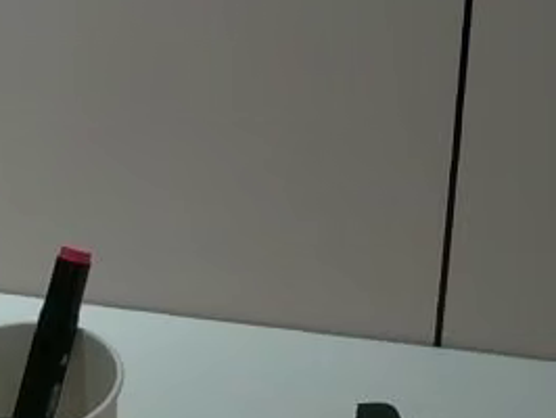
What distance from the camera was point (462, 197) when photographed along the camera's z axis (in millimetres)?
527

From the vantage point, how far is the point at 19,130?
560mm

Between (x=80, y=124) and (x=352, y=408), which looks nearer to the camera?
(x=352, y=408)

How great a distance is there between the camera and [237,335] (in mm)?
578

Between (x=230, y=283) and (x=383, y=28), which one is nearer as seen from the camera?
(x=383, y=28)

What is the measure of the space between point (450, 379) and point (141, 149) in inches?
9.79

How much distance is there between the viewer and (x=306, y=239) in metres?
0.558

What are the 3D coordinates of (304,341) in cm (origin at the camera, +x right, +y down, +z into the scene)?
(1.6, 9.1, 57.3)

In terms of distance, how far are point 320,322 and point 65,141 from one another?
0.712 ft

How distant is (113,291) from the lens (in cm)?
60.0

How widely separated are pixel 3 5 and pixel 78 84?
7.2 centimetres

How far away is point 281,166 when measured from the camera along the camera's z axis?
0.538m

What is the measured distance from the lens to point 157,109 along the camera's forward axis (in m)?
0.537

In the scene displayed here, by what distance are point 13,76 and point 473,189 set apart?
30.9 cm

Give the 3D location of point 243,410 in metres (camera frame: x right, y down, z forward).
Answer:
(-0.022, 0.122, 0.502)

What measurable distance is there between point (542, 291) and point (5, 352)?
341 mm

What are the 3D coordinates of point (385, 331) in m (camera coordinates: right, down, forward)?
(0.071, 0.083, 0.575)

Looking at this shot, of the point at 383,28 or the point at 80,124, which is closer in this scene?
the point at 383,28

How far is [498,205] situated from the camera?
0.525 meters

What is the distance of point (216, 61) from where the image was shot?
0.517m

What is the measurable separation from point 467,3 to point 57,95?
265 millimetres
